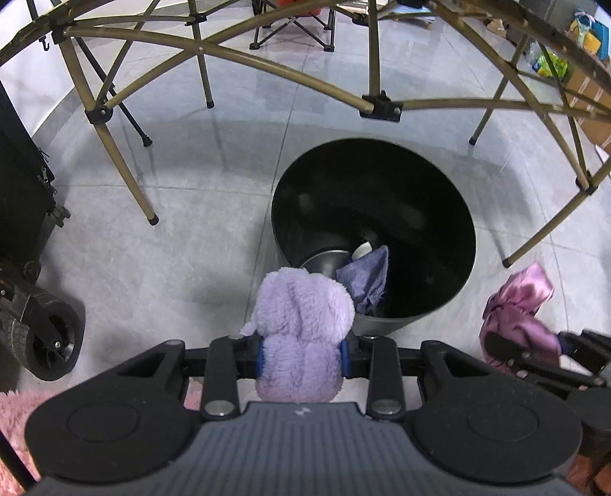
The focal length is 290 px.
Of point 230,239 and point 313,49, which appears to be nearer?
point 230,239

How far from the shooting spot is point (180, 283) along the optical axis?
516mm

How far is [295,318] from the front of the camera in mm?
116

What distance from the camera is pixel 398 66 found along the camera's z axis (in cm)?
93.8

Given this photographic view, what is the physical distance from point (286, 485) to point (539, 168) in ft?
3.87

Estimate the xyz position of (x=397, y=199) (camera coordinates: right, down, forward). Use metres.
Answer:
(0.131, -0.079, 0.382)

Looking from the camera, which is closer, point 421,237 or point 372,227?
point 421,237

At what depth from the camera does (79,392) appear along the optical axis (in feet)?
0.17

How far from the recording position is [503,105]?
0.24 m

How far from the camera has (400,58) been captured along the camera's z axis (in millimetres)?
984

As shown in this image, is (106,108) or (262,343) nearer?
(262,343)

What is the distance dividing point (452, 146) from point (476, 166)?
0.311 feet

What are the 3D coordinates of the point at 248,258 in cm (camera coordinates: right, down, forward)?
(-10.9, 0.7, 54.5)

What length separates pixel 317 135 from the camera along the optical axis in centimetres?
70.4

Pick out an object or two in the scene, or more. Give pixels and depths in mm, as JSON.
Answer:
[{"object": "dark round vessel", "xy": [325, 261], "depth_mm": 538}, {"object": "lilac plush cloth", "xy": [304, 328], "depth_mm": 113}, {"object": "blue-grey cloth", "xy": [367, 277], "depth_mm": 438}]

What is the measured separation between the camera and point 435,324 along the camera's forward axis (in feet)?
1.65

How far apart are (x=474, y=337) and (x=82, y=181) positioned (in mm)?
1076

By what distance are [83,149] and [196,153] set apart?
46.8 cm
